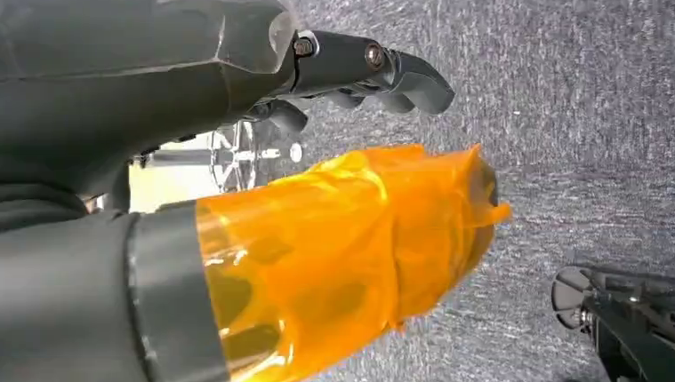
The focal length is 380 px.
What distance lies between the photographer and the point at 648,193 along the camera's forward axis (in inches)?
17.88

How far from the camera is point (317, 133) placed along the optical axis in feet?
2.96

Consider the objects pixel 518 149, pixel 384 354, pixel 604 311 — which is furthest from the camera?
pixel 384 354

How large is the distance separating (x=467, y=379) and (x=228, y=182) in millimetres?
827

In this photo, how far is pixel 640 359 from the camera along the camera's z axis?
0.30m

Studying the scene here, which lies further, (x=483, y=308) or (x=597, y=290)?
(x=483, y=308)

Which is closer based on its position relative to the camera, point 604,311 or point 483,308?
point 604,311

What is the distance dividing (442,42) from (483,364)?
56.4 cm

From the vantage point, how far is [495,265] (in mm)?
613

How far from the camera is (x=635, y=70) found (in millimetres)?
454

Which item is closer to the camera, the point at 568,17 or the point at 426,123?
the point at 568,17

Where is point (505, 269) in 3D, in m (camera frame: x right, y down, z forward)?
(0.273, 0.128, 0.602)

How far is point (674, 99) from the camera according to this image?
1.410 ft

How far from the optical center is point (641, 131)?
45.5 centimetres

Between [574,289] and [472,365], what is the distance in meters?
0.25

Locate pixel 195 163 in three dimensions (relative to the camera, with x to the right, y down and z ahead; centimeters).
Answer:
(-40.6, -7.7, 110.8)

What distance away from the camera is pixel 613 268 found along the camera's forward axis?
488mm

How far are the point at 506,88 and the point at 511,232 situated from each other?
22.4 centimetres

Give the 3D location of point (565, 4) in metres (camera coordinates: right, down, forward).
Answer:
(0.308, -0.253, 0.506)

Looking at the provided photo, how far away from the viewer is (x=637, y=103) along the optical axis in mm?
456

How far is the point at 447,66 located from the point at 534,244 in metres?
0.33

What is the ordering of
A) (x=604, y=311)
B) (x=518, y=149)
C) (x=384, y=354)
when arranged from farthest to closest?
(x=384, y=354)
(x=518, y=149)
(x=604, y=311)

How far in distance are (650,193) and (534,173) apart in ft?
0.47
